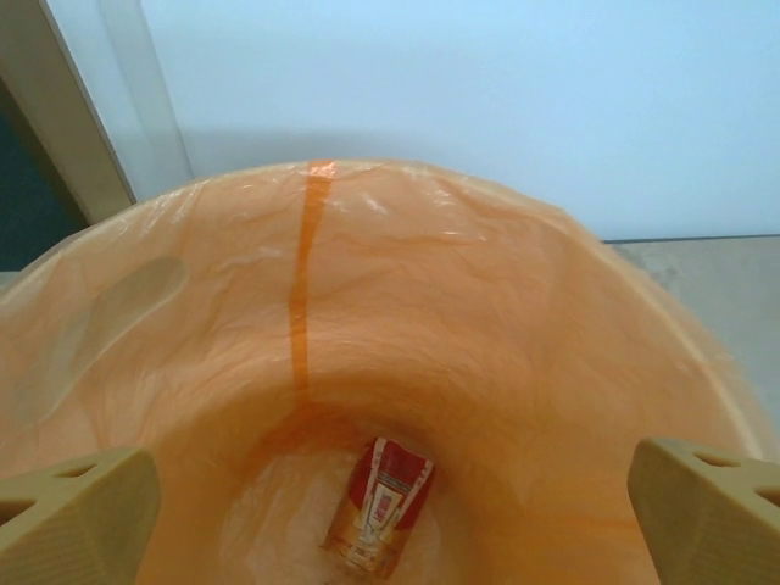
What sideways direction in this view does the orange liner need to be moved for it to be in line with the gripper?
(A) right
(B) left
B
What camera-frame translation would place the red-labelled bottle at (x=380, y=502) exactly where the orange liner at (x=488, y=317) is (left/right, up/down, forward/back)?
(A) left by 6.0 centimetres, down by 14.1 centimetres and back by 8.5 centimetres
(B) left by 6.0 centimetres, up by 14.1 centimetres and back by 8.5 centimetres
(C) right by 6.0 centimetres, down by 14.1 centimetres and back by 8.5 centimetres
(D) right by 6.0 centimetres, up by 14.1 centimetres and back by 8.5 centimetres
D
